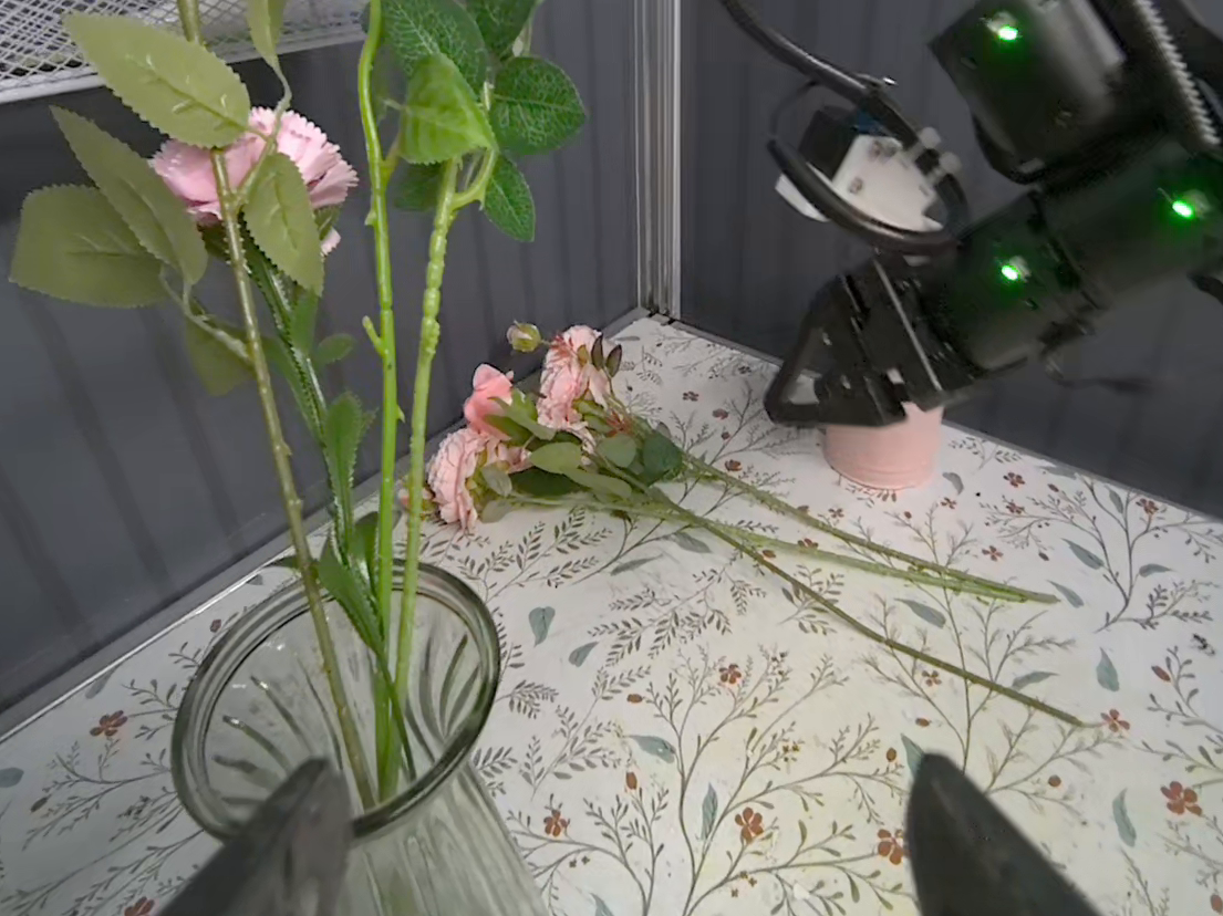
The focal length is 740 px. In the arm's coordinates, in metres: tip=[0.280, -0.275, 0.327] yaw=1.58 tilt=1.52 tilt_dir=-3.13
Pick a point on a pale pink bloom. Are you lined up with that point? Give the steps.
Pale pink bloom: pixel (318, 160)
Going straight down, the gripper lands: below the picture
Offset right in the picture ≈ -0.106 m
Offset up in the picture ≈ 0.210 m
Picture right, in the arm's axes = (cos(yaw), sin(yaw)) = (cos(1.58), sin(1.58)) = (-0.009, 1.000)
Picture up, in the arm's axes = (-sin(yaw), cos(yaw)) = (-1.000, -0.009)
Move = offset right × picture right + offset up × picture up = -0.106 × (-0.009, 1.000) + 0.210 × (-1.000, -0.009) = (-0.209, -0.108) m
Target = tip + move = (0.280, -0.275) + (-0.209, -0.108) = (0.071, -0.383) m
Length of the move = √((-0.209)² + (-0.108)²) = 0.235 m
Lined up (within 0.02 m)? 0.235 ≥ 0.02, so no
